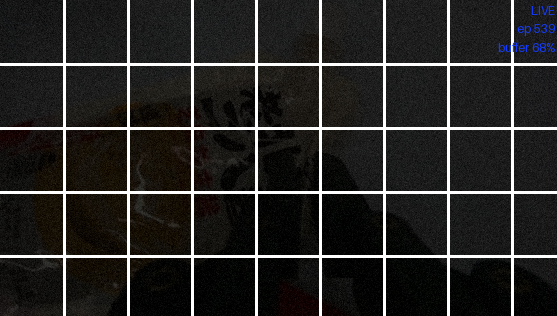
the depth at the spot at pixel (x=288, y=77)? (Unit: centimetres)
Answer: 10.7
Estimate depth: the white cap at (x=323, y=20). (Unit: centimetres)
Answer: 10.7
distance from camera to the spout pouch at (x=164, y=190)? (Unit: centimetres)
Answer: 9.7
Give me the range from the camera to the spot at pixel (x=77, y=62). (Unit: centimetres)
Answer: 14.6
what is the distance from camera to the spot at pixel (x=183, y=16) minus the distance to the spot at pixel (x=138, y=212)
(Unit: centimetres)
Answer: 6.2
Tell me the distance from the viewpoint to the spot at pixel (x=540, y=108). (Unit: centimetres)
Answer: 12.4
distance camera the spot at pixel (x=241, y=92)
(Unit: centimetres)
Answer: 10.3
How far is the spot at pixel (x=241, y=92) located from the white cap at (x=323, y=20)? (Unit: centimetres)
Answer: 4.2
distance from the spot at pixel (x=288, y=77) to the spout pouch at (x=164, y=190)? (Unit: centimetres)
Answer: 6.0
